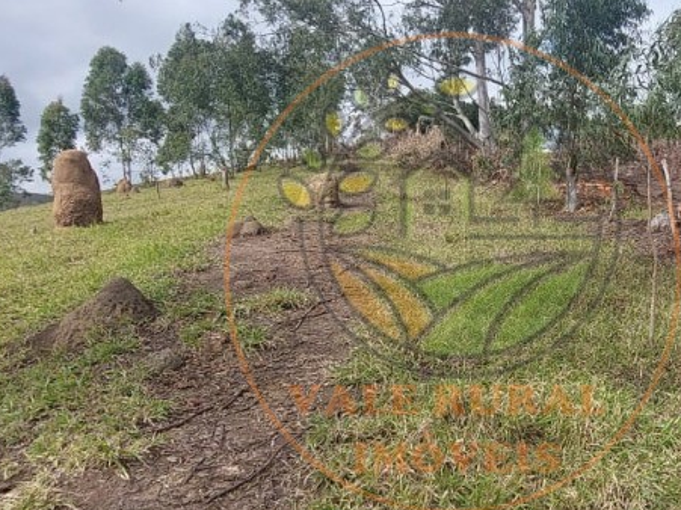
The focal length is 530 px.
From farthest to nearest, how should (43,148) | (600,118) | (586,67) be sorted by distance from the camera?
(43,148)
(586,67)
(600,118)

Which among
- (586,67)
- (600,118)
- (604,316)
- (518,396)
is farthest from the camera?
(586,67)

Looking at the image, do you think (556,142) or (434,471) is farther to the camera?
(556,142)

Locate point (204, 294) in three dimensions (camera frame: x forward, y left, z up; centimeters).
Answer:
(498, 108, -36)

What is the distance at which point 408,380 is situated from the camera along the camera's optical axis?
3194mm

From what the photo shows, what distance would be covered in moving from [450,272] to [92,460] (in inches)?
99.6

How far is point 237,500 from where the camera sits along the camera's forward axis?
92.6 inches

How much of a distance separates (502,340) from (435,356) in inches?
19.1

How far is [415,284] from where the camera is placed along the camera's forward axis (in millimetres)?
3926

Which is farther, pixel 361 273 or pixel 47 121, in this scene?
pixel 47 121

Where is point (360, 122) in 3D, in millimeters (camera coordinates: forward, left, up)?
(3711, -203, 909)

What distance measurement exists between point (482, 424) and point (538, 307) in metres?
1.39

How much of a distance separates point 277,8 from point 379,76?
817 centimetres

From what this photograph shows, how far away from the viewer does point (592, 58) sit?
7.00 metres

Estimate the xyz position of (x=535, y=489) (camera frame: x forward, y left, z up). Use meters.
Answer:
(2.16, -0.87, -1.02)

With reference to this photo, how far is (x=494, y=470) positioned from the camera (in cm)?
230

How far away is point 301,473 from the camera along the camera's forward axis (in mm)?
2480

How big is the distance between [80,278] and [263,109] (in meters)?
8.64

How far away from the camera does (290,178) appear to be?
4.58m

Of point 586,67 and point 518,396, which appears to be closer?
point 518,396

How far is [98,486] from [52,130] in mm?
32530

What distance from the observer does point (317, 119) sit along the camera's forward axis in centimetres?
584

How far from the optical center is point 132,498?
2.43m
